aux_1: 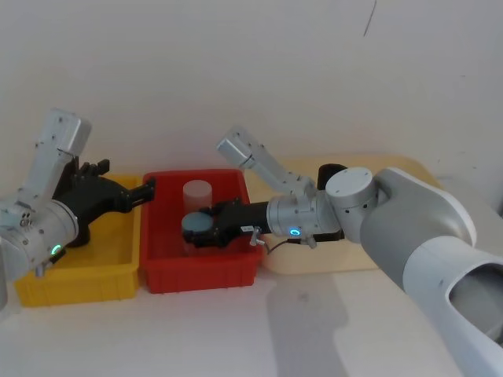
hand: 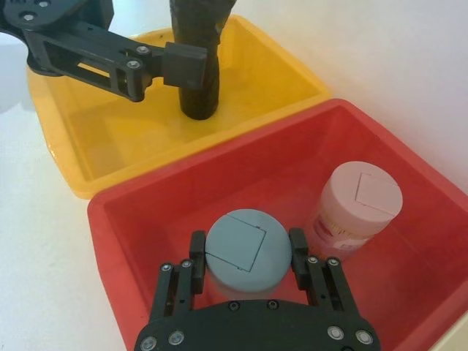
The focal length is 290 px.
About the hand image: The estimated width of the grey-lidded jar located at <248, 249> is 4.8 centimeters.
